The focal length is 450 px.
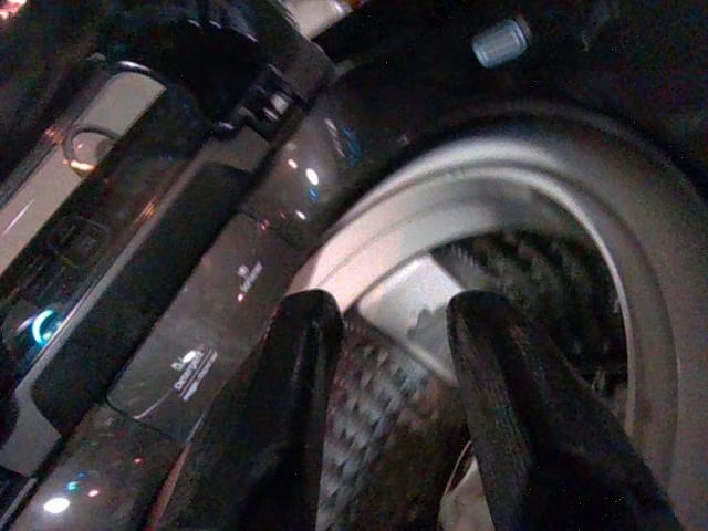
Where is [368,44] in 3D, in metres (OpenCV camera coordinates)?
(0.011, -0.205, 0.417)

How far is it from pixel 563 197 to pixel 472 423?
0.836ft

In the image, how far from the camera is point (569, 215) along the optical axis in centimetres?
31.6

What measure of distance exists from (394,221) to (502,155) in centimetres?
14.3

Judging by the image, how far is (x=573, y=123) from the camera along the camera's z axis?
0.975 feet

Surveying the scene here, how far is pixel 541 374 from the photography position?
0.222 ft

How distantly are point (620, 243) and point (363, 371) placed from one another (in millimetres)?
405

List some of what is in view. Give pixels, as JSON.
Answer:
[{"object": "perforated steel drum", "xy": [530, 288]}]

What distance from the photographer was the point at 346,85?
0.43 meters

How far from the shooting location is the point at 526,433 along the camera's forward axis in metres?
0.06

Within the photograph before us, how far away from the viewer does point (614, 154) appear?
0.870ft

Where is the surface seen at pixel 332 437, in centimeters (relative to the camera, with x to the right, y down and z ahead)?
(-3.4, 23.4, 60.8)

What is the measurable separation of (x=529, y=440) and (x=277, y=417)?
0.03 metres

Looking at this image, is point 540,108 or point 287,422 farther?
point 540,108

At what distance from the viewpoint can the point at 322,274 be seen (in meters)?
0.52

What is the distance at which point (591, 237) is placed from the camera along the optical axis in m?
0.27

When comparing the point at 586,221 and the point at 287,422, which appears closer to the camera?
the point at 287,422

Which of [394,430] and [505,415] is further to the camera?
[394,430]
